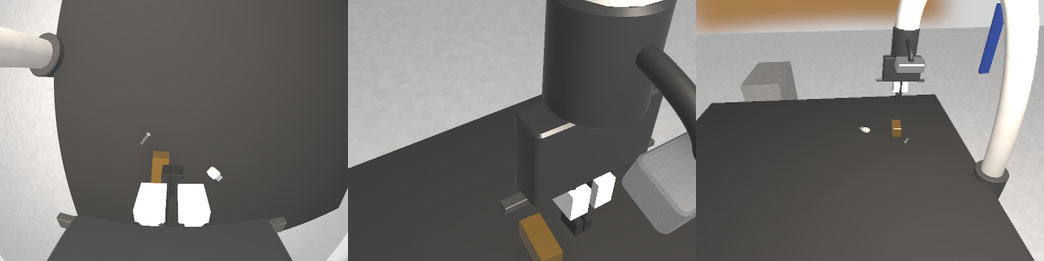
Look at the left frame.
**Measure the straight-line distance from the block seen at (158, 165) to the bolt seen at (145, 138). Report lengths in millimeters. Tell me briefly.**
Somewhere around 54 millimetres.

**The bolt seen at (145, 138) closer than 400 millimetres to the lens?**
Yes

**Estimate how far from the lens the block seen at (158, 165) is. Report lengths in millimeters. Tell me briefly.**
I'd estimate 279 millimetres.

